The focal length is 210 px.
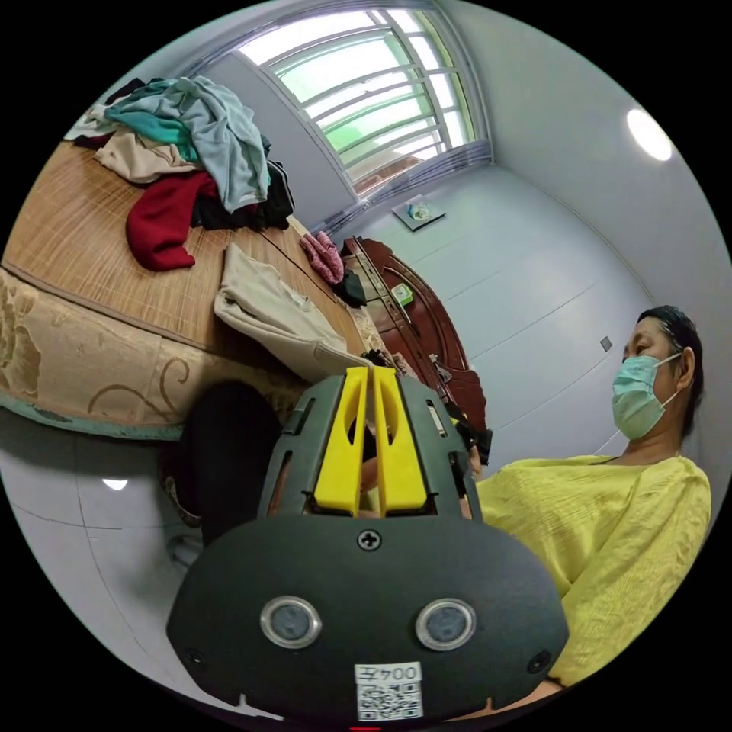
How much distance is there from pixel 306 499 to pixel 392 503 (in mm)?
28

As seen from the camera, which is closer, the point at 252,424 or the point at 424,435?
the point at 424,435

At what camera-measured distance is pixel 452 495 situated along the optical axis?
0.061 metres

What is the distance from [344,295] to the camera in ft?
4.620

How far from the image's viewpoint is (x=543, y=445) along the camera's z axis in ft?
3.888

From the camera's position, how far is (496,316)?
148.5 centimetres

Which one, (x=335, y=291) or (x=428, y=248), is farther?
(x=428, y=248)

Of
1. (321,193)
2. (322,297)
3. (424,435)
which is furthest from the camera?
(321,193)

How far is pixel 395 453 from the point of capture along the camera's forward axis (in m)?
0.076

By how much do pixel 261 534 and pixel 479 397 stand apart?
160.6 centimetres

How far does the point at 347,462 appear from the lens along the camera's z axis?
0.237 ft

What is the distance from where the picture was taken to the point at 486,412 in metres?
1.410

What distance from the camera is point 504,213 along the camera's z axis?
1.582 m

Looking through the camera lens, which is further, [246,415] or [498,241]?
[498,241]

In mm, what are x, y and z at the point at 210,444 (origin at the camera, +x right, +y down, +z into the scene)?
(-224, 101, 245)

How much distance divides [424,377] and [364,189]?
2.473 metres

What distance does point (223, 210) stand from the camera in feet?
1.458

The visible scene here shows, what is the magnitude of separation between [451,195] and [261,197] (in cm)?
240.0

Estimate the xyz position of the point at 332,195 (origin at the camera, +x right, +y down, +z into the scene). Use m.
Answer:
(-0.408, -1.993, 1.911)

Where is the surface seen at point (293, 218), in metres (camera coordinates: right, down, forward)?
(-0.585, -1.203, 1.360)

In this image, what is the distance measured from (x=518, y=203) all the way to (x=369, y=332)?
220.3 centimetres

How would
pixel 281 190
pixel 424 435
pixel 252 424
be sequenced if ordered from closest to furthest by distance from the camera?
1. pixel 424 435
2. pixel 252 424
3. pixel 281 190

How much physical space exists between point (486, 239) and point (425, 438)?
2.286 meters
